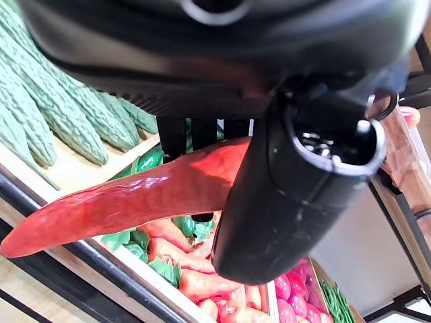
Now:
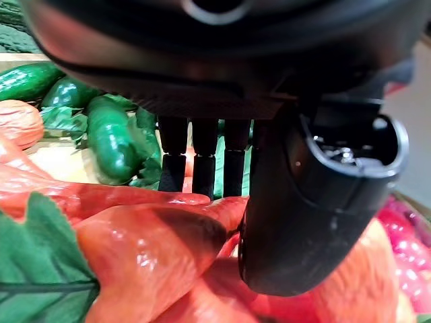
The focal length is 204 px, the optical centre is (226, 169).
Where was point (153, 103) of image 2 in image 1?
on the gripper
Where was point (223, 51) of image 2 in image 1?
on the gripper
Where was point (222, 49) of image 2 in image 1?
on the gripper
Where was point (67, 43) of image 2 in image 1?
on the gripper
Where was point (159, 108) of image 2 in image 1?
on the gripper
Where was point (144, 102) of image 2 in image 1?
on the gripper
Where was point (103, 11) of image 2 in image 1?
on the gripper
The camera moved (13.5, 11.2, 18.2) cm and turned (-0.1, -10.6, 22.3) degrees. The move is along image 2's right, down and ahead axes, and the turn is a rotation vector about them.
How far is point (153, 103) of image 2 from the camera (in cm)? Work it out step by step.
Same point in image 1: it moves with the camera, so can't triangulate
Depth: about 7.0 cm
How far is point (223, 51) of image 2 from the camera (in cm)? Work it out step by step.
Same point in image 1: it moves with the camera, so can't triangulate
Depth: about 4.3 cm
